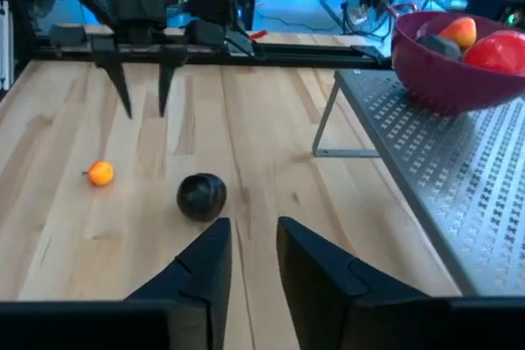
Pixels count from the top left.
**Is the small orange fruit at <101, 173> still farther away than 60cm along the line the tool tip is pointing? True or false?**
false

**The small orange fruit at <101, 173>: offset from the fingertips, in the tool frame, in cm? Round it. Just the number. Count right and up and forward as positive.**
-17, -8, 30

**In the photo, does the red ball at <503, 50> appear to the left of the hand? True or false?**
false

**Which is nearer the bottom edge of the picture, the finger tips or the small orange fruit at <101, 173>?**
the finger tips

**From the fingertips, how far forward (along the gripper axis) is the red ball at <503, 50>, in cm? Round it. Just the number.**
21

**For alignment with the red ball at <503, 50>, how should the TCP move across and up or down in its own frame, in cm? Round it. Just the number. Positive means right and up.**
23, 6

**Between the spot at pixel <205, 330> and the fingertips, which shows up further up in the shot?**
the fingertips

